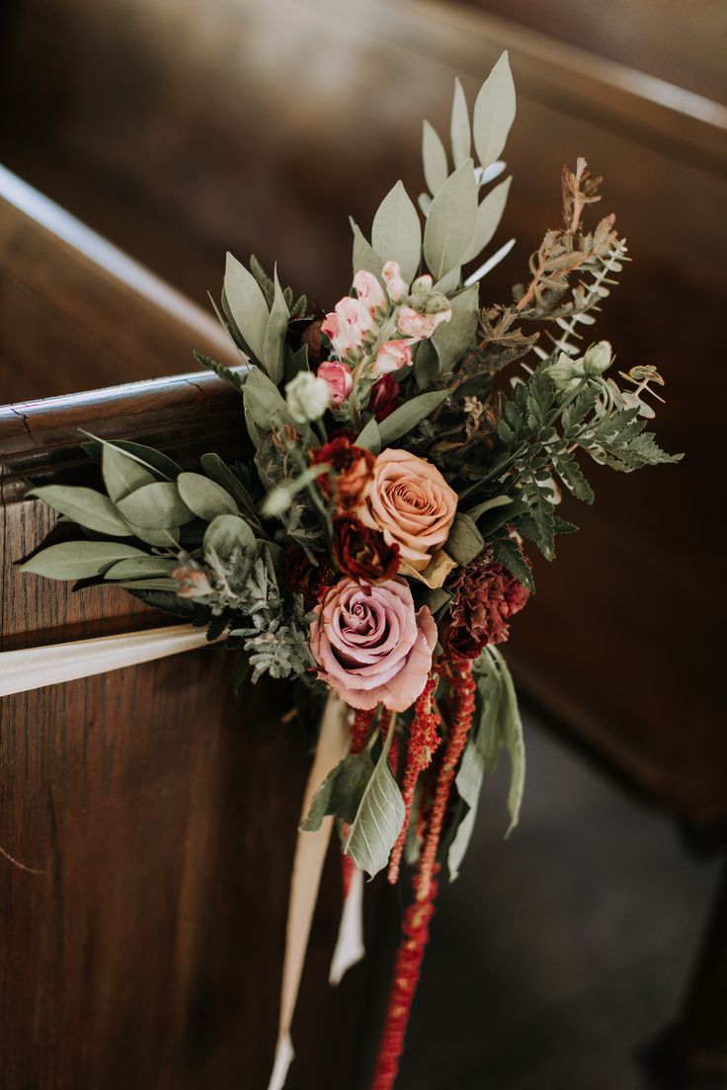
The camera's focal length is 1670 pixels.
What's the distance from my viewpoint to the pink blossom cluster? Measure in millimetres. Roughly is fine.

713 millimeters from the camera.

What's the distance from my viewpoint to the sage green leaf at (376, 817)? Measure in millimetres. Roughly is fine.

The camera is 769 millimeters from the sage green leaf at (376, 817).

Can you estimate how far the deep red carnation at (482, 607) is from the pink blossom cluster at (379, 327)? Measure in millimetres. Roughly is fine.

Close to 134 millimeters.

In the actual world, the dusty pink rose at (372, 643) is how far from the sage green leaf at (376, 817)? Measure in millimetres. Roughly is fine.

Somewhere around 96 millimeters.

